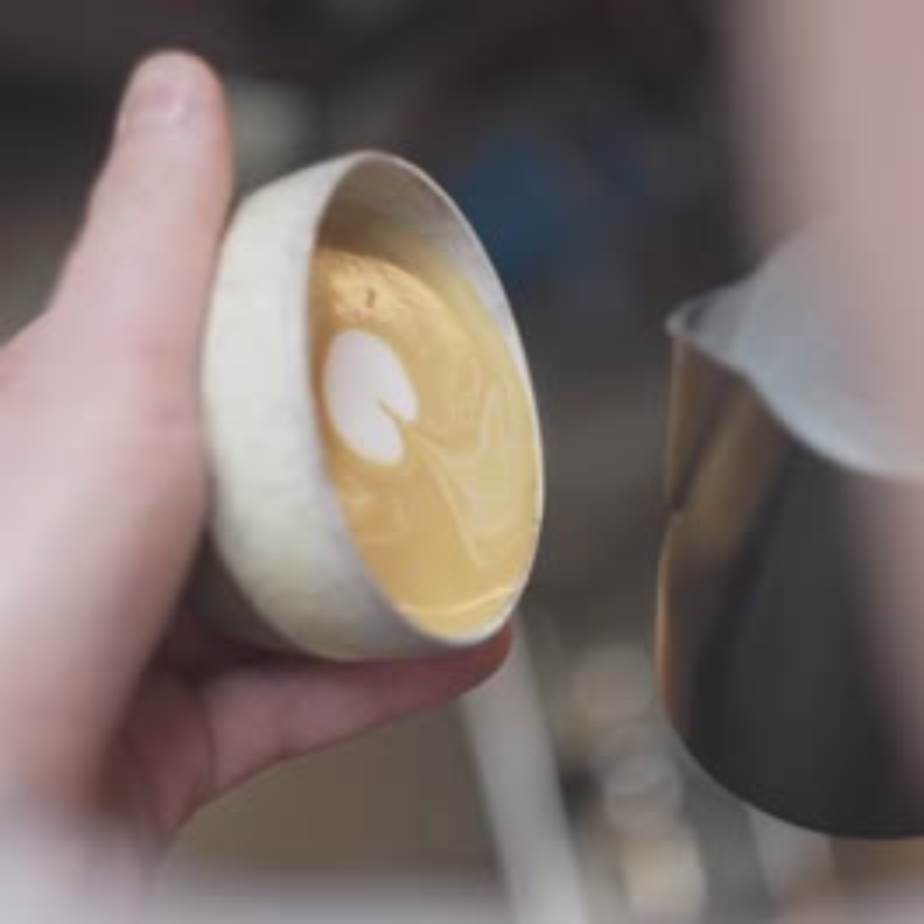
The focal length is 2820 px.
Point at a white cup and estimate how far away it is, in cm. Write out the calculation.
Location: (278, 421)
Edge pixels: (292, 649), (330, 162)
Size in pixels = sqrt((330 - 292)**2 + (649 - 162)**2) = 488 px
Actual size ~ 8.8 cm
Distance = focal length * actual size / size in pixels = 2820 * 8.8 / 488 = 50.9 cm
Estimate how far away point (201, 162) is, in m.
0.541
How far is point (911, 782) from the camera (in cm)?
59.7
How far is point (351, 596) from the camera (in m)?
0.501
